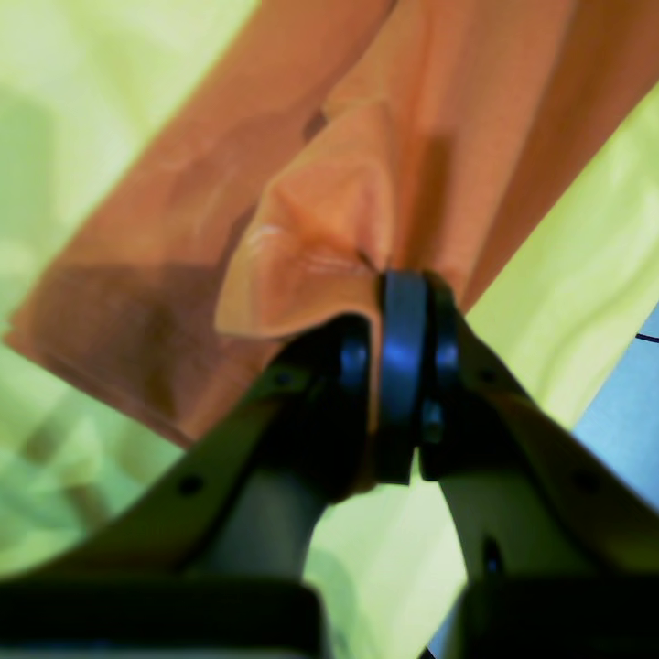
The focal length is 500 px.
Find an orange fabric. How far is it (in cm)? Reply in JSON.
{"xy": [470, 94], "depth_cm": 17.8}
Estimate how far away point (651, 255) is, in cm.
23.8
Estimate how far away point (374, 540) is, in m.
0.22
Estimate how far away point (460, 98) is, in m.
0.18
